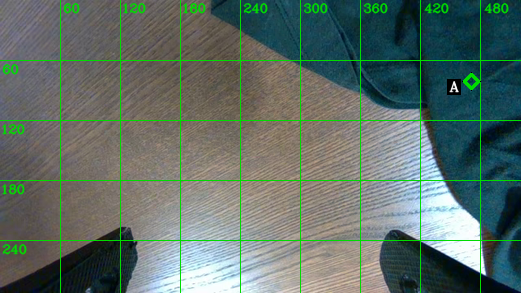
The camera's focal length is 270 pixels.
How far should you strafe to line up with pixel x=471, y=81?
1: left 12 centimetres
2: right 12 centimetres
2
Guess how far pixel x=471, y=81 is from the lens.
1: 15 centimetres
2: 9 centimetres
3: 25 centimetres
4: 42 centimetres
1
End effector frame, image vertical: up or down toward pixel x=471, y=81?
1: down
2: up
2
